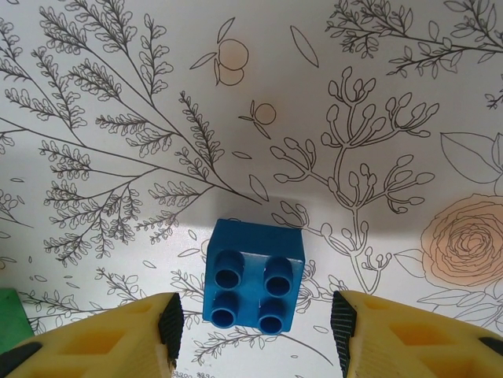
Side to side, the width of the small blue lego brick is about 1.2 inches.
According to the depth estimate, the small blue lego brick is 3.9 inches from the camera.
